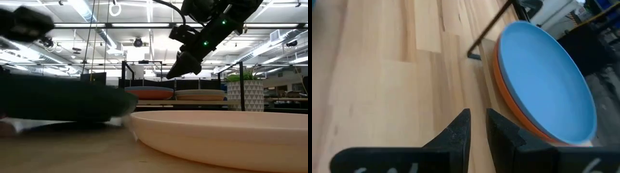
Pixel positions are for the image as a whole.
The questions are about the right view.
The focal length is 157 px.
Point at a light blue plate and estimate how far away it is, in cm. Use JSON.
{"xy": [543, 82], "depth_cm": 26.0}
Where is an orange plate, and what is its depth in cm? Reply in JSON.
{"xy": [514, 110], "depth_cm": 18.3}
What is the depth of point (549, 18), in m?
2.175
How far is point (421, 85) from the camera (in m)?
0.220
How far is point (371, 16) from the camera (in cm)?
22.8
